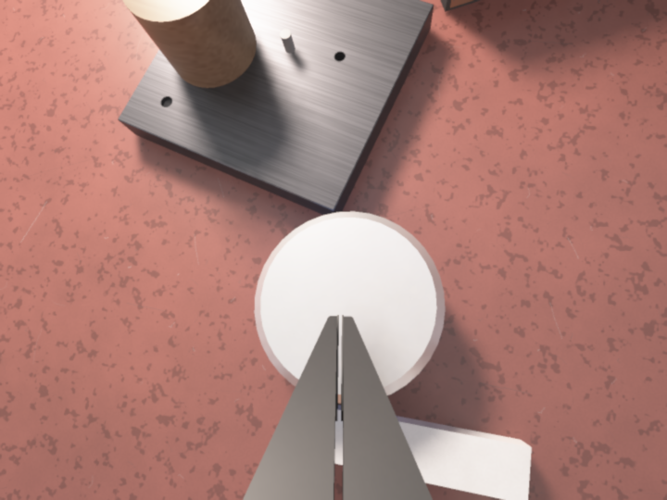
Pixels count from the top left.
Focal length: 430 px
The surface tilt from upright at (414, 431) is 90°.
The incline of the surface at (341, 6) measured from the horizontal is 0°.
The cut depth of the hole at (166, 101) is 0.3 centimeters.
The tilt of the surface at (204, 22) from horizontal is 90°.
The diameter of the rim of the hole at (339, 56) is 0.6 centimeters.
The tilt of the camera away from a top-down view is 14°.
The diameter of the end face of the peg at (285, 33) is 0.6 centimeters.
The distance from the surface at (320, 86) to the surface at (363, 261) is 10.3 centimeters.
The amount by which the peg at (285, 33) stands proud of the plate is 1.2 centimeters.
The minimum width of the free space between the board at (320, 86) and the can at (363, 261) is 0.5 centimeters.
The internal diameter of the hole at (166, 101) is 0.7 centimeters.
